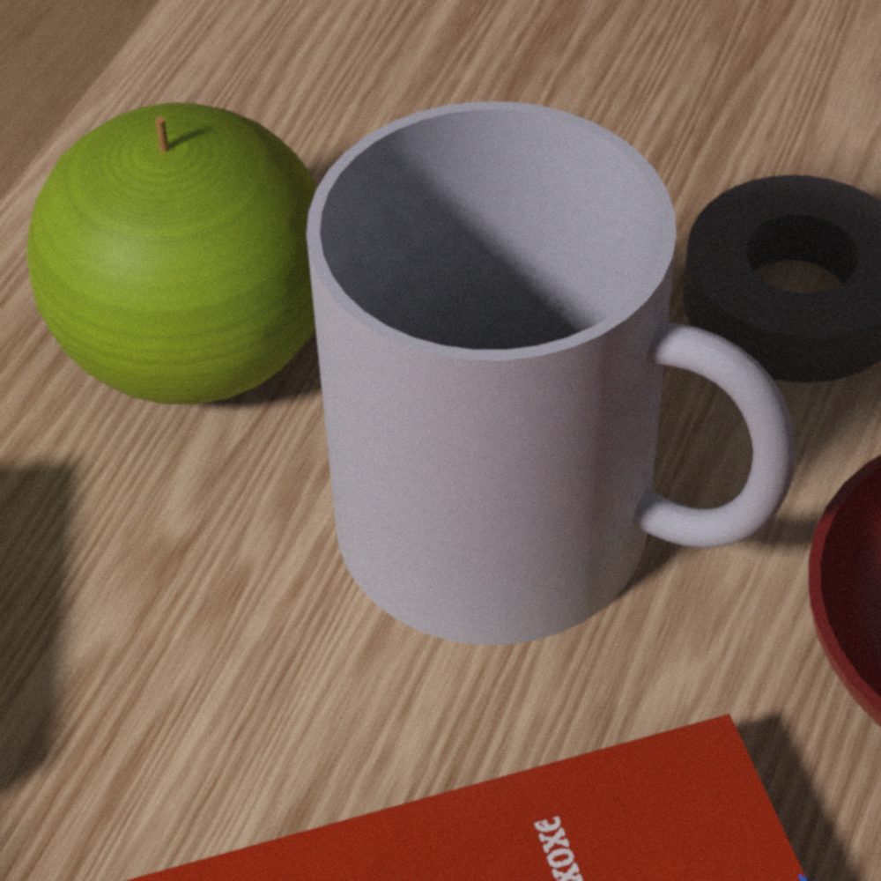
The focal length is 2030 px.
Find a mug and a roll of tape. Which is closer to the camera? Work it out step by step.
Mug: pixel (518, 437), depth ≈ 46.0 cm
Roll of tape: pixel (771, 312), depth ≈ 57.1 cm
Compare the depths: 46.0 < 57.1
Answer: mug
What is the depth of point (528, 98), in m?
0.660
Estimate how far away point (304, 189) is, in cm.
54.6
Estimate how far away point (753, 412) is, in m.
0.464
